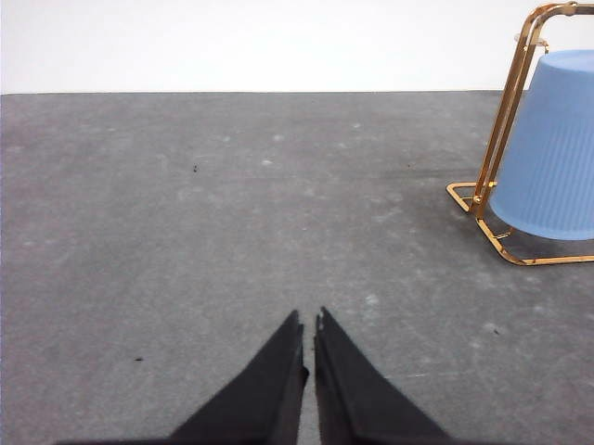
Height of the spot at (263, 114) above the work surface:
0 centimetres.
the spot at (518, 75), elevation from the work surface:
13 centimetres.
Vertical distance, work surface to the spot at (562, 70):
15 centimetres.
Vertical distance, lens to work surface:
21 centimetres.
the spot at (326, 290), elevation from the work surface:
0 centimetres.
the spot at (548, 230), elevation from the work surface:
5 centimetres.
